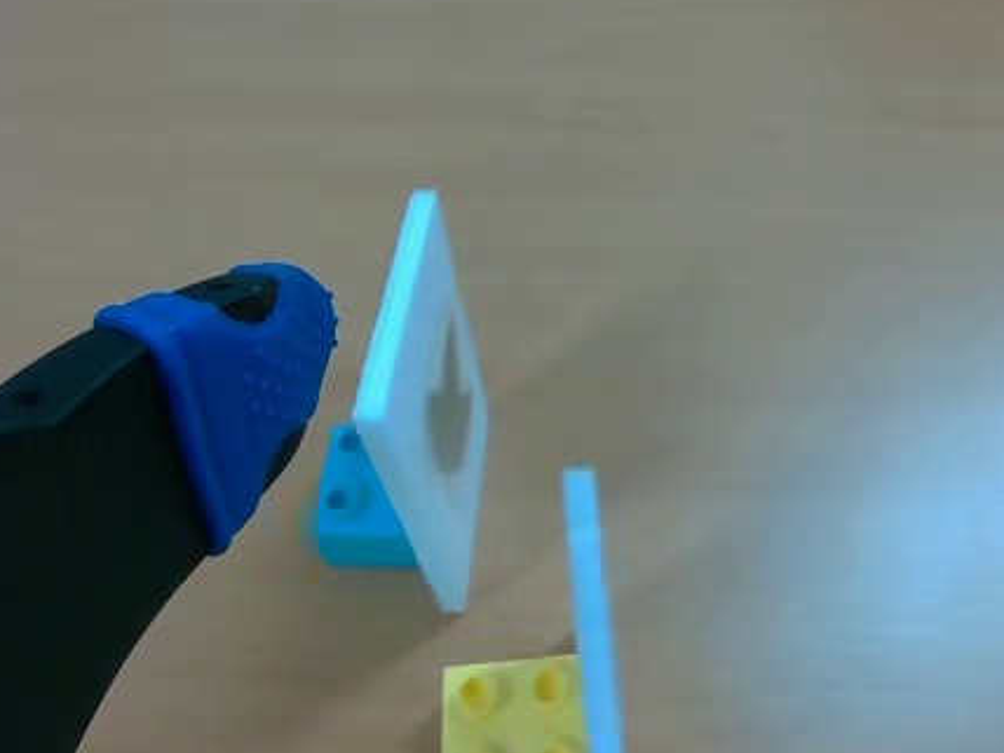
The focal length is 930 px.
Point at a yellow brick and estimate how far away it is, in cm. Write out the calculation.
Pixel: (512, 714)
Edges: (444, 731), (585, 731)
Size in pixels = 585 − 444 = 141 px
Actual size ≈ 3.1 cm
Distance from the camera = focal length × actual size / size in pixels = 930 × 3.1 / 141 = 20.4 cm
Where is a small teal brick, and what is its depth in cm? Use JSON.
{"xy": [362, 533], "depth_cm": 22.6}
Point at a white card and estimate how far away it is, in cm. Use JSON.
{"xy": [423, 404], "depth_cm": 18.7}
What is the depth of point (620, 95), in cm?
35.9
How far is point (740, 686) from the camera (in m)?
0.222
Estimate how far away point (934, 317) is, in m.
0.294
